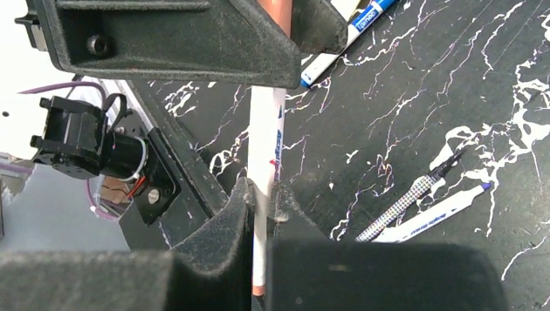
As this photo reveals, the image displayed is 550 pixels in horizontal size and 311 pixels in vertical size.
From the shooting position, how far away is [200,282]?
4.3cm

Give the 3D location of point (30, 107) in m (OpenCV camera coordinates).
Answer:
(-0.267, -0.053, 0.416)

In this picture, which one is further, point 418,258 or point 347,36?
point 347,36

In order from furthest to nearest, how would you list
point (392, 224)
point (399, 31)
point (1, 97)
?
point (1, 97) → point (399, 31) → point (392, 224)

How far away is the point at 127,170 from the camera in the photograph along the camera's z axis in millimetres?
515

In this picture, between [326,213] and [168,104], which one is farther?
[168,104]

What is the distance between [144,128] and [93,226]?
0.17 metres

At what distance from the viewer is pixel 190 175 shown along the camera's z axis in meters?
0.49

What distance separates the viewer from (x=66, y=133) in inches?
16.99

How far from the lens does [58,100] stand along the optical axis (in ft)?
1.42

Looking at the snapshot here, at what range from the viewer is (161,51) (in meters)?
0.13

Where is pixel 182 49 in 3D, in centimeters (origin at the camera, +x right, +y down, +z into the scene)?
(-3.1, -3.6, 12.6)

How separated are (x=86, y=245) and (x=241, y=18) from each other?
56.3cm

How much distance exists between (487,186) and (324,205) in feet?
0.47

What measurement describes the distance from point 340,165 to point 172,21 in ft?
0.89

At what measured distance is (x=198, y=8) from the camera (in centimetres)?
11.7

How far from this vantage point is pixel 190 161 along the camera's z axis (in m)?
0.49
